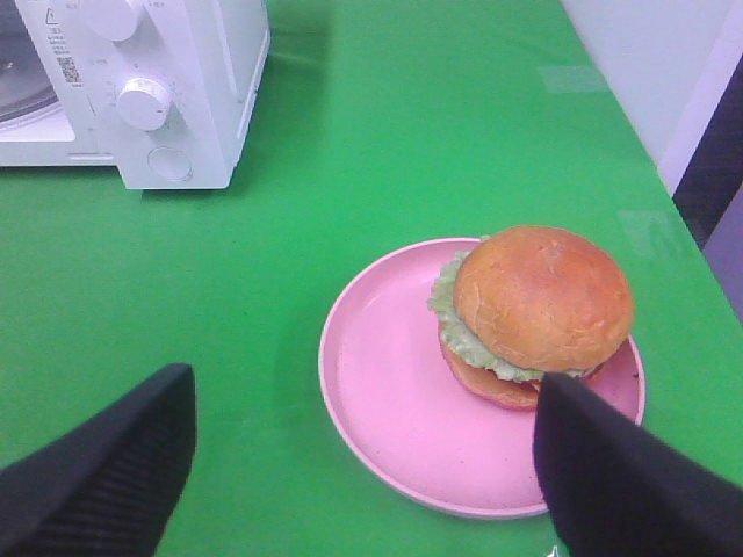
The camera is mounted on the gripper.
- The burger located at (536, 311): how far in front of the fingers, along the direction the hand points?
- The burger located at (536, 311) is 0.199 m ahead.
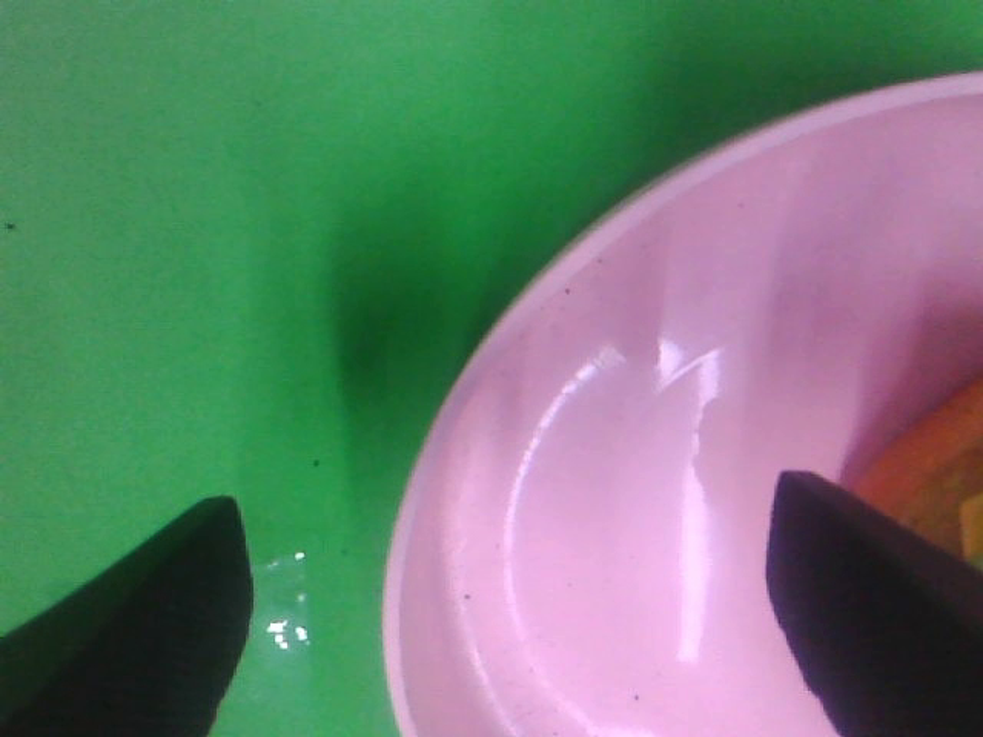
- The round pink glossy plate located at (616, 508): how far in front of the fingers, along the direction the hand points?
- The round pink glossy plate located at (616, 508) is 0.029 m ahead.
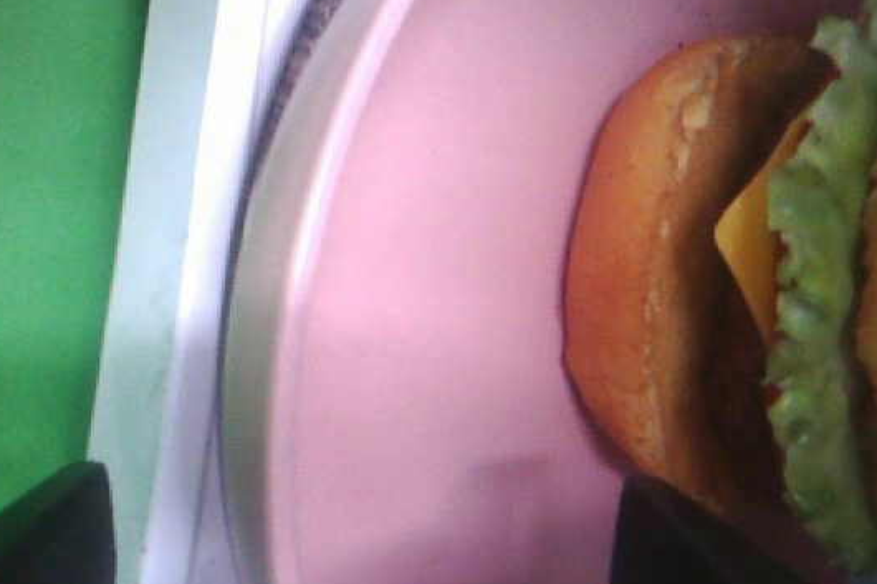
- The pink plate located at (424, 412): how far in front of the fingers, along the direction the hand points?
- The pink plate located at (424, 412) is 0.026 m ahead.
